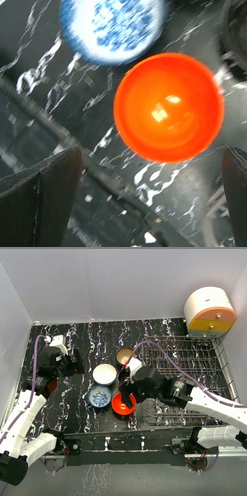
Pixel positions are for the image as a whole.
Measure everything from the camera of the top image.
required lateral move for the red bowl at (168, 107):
Right.
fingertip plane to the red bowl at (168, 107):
136 mm.
